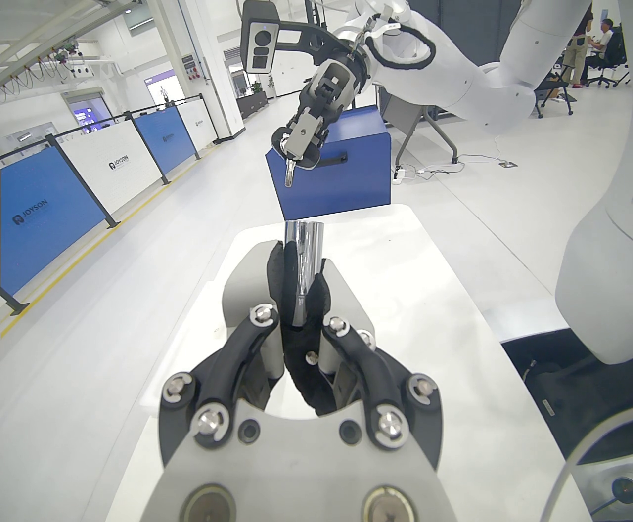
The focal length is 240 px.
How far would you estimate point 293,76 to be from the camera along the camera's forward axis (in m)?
6.245

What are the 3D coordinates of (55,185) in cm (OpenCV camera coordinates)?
(-269.6, -86.9, 238.8)

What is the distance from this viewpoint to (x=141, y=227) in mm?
2789

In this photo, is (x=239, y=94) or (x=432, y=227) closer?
(x=432, y=227)

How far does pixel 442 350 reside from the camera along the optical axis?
0.376 m

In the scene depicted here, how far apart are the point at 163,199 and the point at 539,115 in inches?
210.57

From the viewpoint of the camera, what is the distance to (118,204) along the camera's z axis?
3200 mm

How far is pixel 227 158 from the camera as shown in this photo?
14.732ft

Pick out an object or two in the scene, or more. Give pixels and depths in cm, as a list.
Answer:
- chrome barrel (302, 247): 11.6 cm

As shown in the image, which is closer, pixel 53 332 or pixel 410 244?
pixel 410 244

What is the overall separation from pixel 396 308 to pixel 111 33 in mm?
7817

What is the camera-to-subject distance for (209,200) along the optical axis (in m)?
2.936

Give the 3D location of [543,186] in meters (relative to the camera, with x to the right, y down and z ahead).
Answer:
(1.875, -0.613, 1.716)

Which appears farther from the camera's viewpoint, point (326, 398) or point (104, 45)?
point (104, 45)

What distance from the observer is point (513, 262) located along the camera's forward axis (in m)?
1.248

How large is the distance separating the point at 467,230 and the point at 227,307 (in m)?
1.838

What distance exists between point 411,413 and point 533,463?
351 mm

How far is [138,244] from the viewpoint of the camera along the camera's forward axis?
2.443 m
